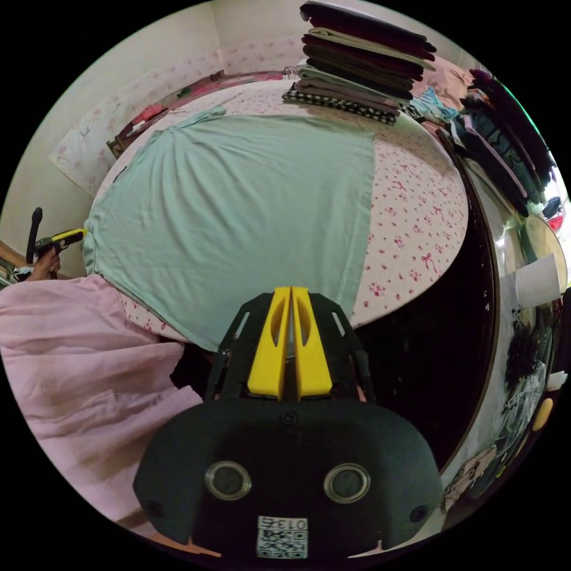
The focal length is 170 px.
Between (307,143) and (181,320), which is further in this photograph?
(307,143)

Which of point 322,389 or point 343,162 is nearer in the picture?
point 322,389

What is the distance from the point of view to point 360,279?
0.630 ft

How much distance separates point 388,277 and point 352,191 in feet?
0.472

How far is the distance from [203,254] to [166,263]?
64 millimetres

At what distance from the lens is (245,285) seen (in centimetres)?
19.6

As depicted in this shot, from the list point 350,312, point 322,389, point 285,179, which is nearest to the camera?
point 322,389

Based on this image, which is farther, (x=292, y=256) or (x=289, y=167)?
(x=289, y=167)

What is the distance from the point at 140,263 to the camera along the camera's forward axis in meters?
0.216

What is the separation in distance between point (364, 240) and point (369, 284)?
61 millimetres

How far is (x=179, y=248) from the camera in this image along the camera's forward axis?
0.213 metres

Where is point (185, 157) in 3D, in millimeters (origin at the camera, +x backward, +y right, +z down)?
(-273, -226, -303)

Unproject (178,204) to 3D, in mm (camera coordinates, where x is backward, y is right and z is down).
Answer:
(-235, -185, -149)

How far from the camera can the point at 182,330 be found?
0.186 metres

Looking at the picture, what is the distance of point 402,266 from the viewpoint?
19.5 cm

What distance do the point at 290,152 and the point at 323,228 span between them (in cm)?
18.6

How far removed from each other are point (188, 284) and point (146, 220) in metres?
0.186

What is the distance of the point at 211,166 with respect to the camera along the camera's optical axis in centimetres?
25.4

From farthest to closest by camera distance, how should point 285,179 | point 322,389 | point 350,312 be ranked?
1. point 285,179
2. point 350,312
3. point 322,389

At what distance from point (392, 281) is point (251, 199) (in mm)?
229

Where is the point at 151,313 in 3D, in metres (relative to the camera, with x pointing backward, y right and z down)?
(-0.198, -0.193, 0.033)

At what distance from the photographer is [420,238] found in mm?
204

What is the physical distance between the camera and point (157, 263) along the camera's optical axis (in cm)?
21.1
